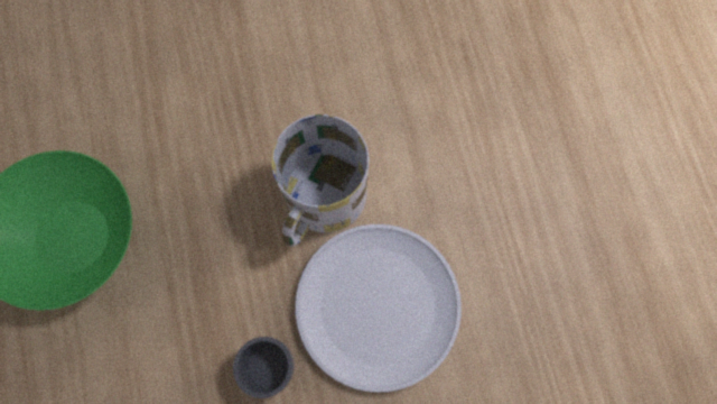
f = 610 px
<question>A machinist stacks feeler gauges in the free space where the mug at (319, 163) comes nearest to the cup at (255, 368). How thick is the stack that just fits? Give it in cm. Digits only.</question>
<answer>8.1</answer>
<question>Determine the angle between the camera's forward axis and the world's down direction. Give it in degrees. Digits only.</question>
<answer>14</answer>
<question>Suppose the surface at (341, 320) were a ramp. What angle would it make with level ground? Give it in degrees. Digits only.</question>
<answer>0</answer>
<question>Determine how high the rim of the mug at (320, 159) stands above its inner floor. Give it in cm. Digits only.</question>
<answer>9.9</answer>
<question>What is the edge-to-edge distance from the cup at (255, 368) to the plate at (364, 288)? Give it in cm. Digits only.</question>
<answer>1.3</answer>
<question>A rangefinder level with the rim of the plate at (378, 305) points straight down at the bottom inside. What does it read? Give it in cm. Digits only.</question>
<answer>1.1</answer>
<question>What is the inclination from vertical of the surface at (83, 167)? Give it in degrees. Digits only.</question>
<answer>39</answer>
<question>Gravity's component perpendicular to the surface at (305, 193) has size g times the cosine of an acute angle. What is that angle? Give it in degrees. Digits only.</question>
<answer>0</answer>
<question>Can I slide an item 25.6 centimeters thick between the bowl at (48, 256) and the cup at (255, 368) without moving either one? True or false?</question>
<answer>false</answer>
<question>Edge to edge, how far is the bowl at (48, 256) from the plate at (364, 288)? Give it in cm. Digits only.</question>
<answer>15.6</answer>
